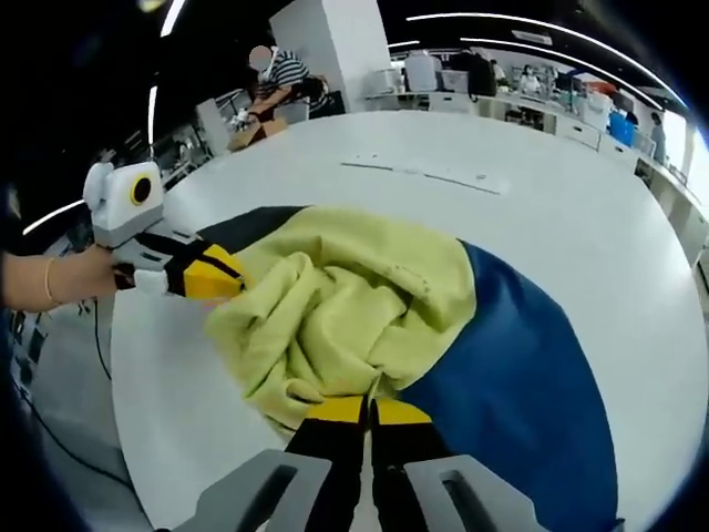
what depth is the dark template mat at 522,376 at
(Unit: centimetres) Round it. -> 12
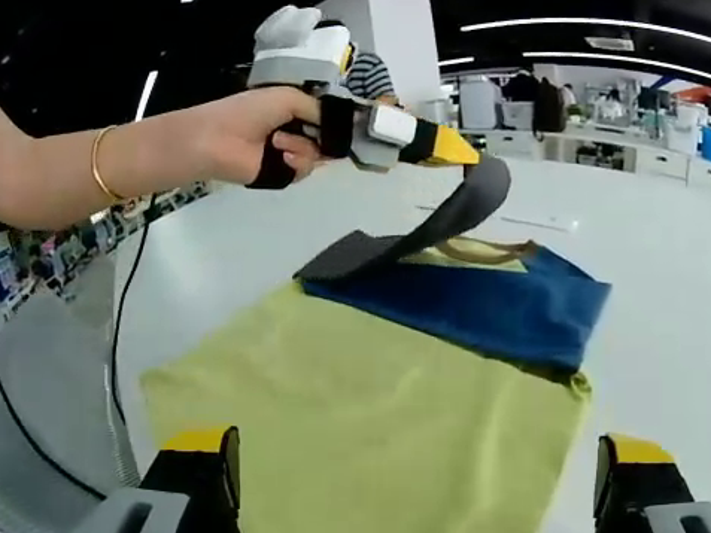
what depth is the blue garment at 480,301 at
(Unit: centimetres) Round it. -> 28
